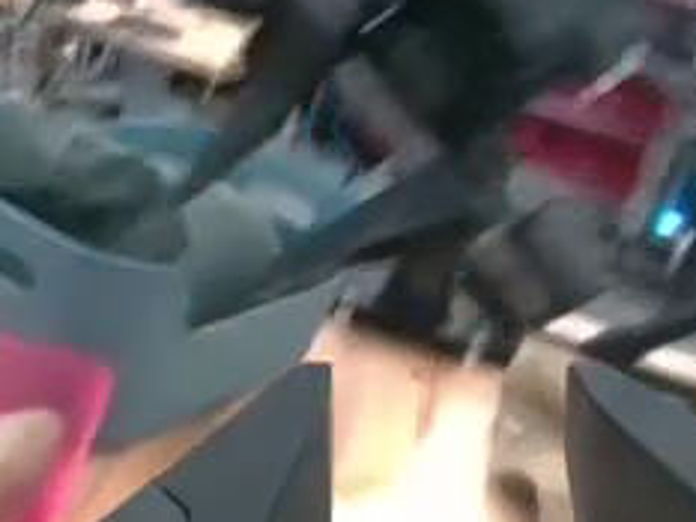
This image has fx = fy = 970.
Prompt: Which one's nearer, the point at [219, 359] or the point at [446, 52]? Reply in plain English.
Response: It's the point at [446, 52].

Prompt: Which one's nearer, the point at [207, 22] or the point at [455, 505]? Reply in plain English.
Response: It's the point at [455, 505].

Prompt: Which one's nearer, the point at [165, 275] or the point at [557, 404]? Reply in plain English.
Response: It's the point at [165, 275].

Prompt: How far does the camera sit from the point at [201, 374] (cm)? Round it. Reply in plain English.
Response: Roughly 55 cm.

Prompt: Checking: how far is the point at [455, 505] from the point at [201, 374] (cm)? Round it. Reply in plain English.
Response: I'd say 17 cm.

